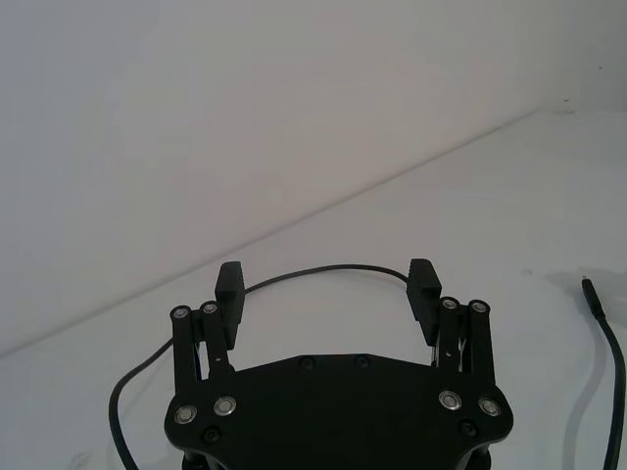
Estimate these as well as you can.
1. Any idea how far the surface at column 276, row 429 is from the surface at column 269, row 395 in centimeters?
About 1 cm
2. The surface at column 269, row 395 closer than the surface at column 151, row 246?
Yes
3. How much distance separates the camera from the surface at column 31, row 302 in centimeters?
About 38 cm
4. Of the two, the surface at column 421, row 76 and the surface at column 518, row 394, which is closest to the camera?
The surface at column 518, row 394
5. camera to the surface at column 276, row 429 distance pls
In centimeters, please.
About 9 cm
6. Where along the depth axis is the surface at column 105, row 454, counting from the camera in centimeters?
About 28 cm
